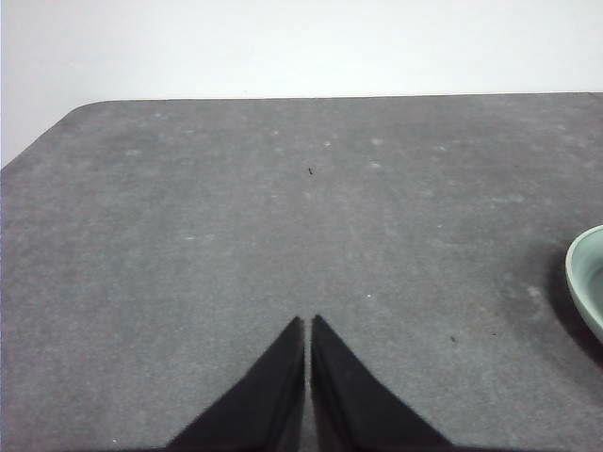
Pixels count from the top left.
Input: Which one is more in the foreground, the point at 305,304 or the point at 411,65?
Output: point at 305,304
Input: How far is the point at 389,292 from me, looking through this camera in centimetres?
Output: 30.9
Input: Can you tell me which is farther away, the point at 346,260 or the point at 231,60?
Output: point at 231,60
Input: closest to cam between the point at 255,272 and the point at 499,133?
Output: point at 255,272
Input: I'd like to know the distance between the point at 499,133 and the point at 346,260. (Unit: centimetres)
Output: 36.0
